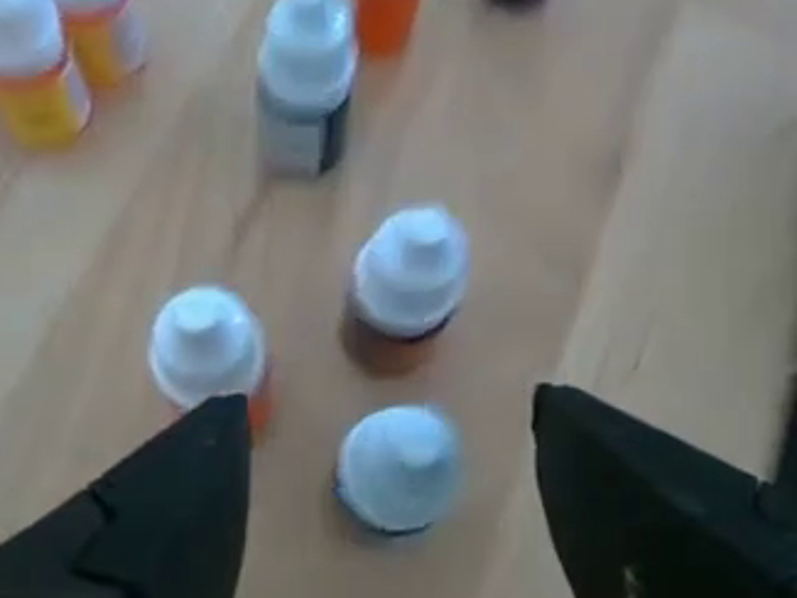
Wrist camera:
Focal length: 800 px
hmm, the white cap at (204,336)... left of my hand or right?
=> Left.
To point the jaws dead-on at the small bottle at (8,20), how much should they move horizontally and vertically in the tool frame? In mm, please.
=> Left: 64 mm and up: 49 mm.
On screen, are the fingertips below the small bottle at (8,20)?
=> Yes.
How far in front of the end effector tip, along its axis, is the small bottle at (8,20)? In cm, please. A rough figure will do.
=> 5 cm.
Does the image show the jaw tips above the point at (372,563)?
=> Yes.
